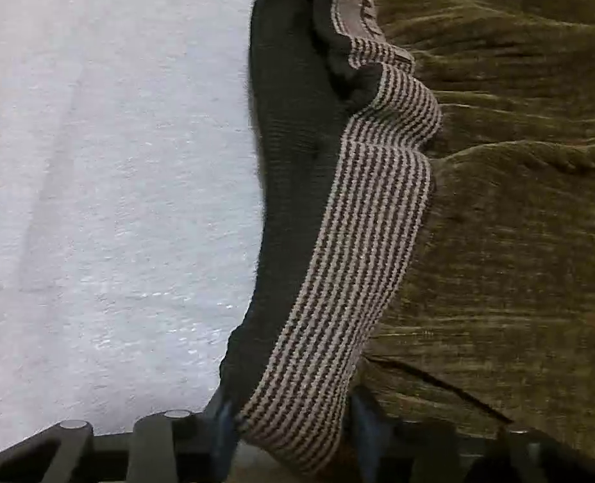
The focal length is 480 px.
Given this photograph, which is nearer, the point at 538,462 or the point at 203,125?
the point at 538,462

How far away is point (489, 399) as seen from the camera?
5.87 inches

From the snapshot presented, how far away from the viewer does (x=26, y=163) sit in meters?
0.20

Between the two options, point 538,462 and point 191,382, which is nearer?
point 538,462

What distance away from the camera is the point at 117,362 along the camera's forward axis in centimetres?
16.8

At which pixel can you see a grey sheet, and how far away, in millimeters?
(22, 159), 197 millimeters

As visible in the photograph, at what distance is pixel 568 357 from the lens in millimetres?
158

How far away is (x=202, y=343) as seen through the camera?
0.17 m

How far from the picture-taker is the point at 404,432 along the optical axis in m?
0.10

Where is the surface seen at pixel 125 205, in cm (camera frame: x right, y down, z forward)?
(-7.2, -1.6, 19.1)

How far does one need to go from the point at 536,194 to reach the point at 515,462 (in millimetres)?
131

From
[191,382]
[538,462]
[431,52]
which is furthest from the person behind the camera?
[431,52]

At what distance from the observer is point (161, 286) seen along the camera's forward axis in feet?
0.59

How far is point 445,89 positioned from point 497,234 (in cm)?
6.8

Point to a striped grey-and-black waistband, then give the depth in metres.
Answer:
[354,237], 0.143 metres

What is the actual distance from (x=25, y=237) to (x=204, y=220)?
0.08 metres

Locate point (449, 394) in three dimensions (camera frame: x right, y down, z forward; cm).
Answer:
(5.2, 5.2, 15.1)

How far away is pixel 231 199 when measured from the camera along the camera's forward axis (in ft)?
0.64

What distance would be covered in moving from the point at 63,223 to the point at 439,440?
168 mm
